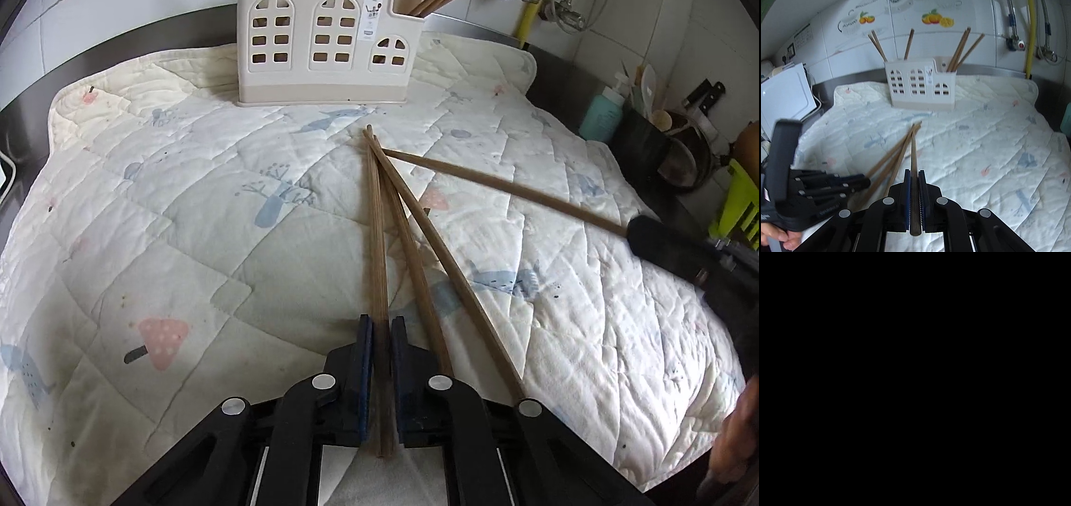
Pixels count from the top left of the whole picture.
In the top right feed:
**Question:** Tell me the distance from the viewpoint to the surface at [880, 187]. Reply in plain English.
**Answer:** About 0.191m from the camera.

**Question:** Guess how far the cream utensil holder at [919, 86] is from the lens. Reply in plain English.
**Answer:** Estimated at 0.359m.

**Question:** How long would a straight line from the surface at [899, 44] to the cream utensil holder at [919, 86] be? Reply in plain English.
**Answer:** My estimate is 0.191m.

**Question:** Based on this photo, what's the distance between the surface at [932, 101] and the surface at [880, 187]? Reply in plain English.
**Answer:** 0.259m or so.

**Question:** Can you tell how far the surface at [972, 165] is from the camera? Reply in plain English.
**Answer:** Roughly 0.211m.

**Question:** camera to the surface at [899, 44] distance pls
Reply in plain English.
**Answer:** It's about 0.417m away.

